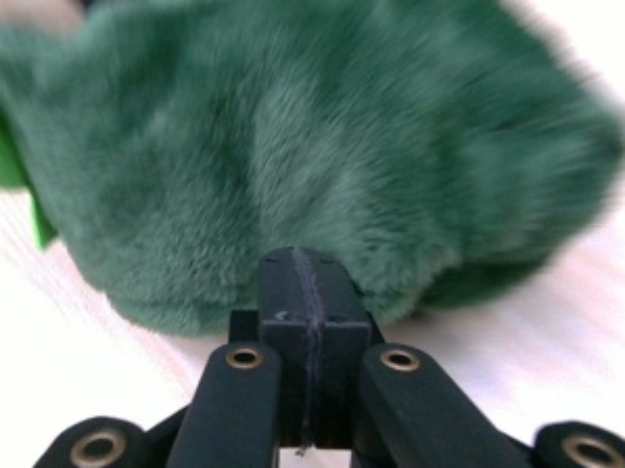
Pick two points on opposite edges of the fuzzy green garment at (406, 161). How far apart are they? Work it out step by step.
Actual size ~ 15.3 cm
Endpoints: (13, 171), (621, 157)
Apparent size = sqrt((621 - 13)**2 + (171 - 157)**2) = 608 px
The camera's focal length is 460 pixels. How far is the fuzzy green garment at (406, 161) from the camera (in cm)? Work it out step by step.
Distance = focal length * actual size / apparent size = 460 * 15.3 / 608 = 11.6 cm
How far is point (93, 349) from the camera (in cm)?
14.3
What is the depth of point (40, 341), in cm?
14.6
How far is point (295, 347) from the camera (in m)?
0.076
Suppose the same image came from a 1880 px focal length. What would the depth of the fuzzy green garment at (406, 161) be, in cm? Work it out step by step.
Distance = focal length * actual size / apparent size = 1880 * 15.3 / 608 = 47.3 cm
